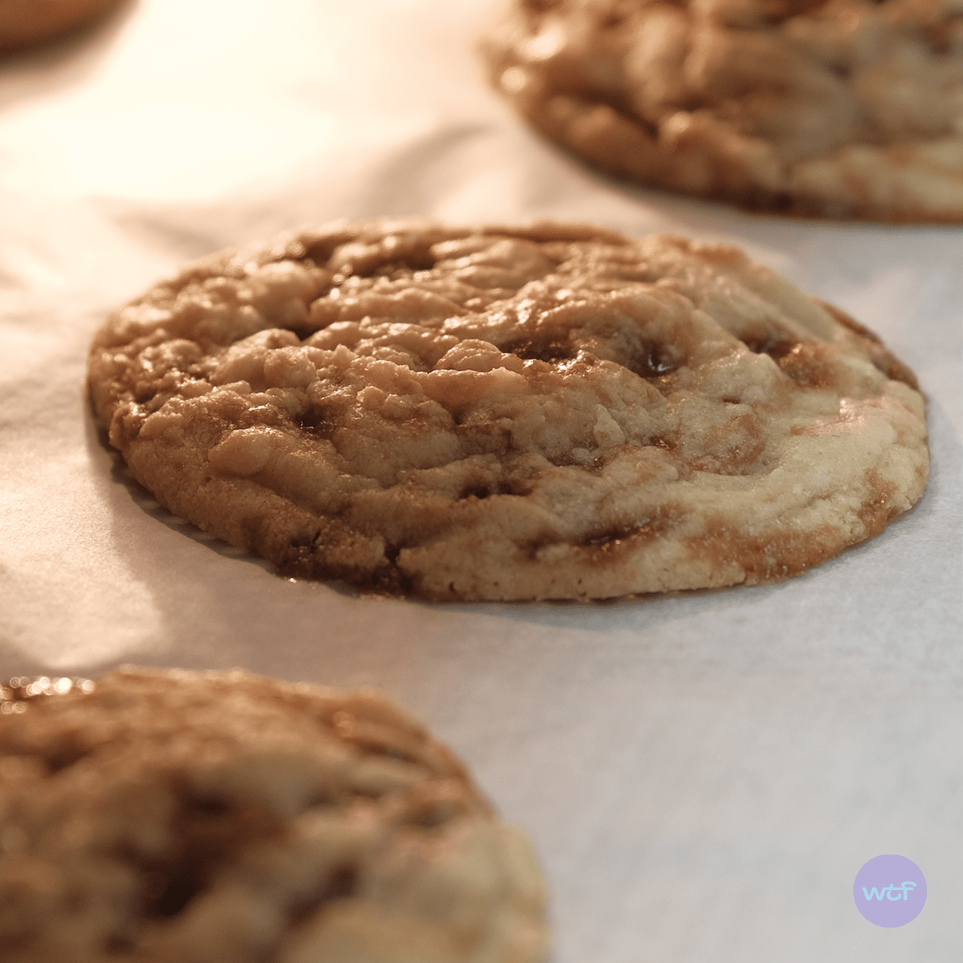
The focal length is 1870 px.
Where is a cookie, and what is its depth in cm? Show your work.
Location: (511, 411)
Edge pixels: (89, 383), (921, 441)
Size in the image = √((921 - 89)² + (441 - 383)²) = 834 px
True size ≈ 8.8 cm
Distance = focal length · true size / size in the image = 1870 · 8.8 / 834 = 19.7 cm
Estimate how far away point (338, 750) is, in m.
0.157
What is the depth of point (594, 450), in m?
0.192
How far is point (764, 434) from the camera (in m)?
0.196
